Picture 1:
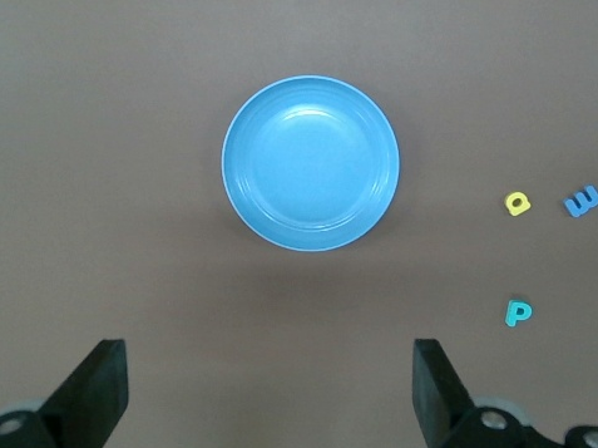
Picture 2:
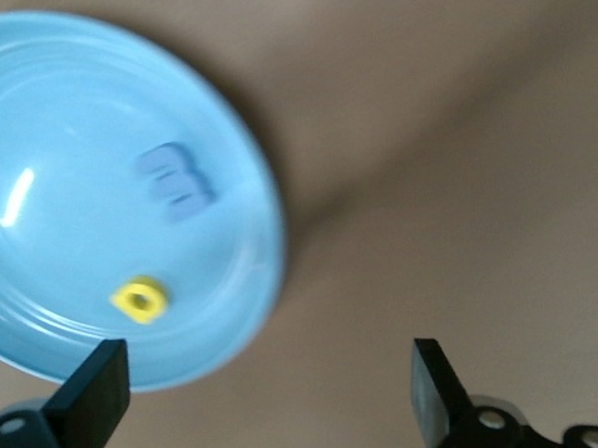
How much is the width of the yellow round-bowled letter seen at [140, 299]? 2.4 centimeters, roughly.
